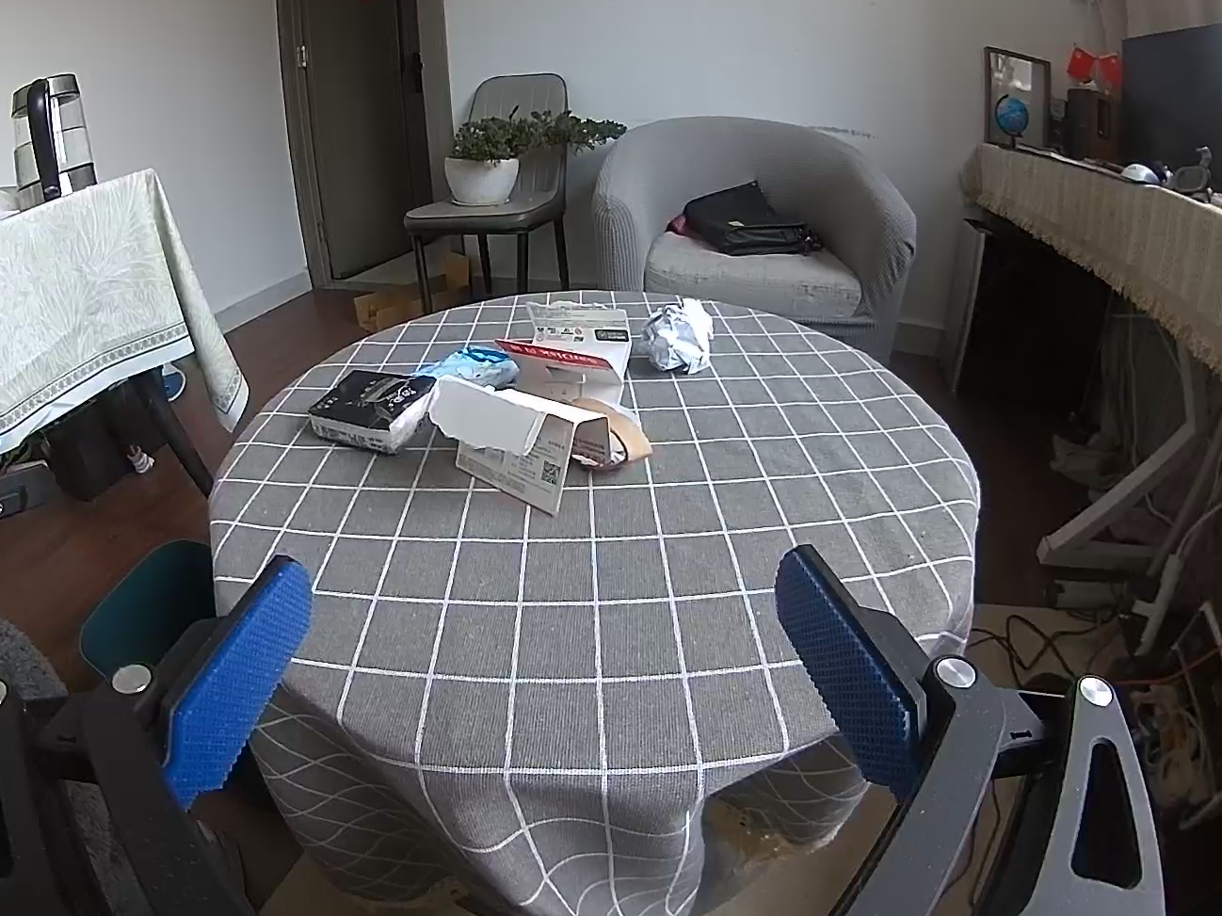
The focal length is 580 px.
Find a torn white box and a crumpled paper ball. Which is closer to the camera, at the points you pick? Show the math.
Torn white box: pixel (519, 444), depth ≈ 25.5 cm
Crumpled paper ball: pixel (677, 337), depth ≈ 39.7 cm
Compare the depths: 25.5 < 39.7
Closer: torn white box
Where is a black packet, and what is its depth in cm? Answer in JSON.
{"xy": [371, 409], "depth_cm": 34.1}
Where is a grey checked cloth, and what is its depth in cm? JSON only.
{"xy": [636, 582], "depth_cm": 24.0}
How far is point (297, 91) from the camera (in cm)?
216.7
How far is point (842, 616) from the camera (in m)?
0.081
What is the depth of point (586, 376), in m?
0.372
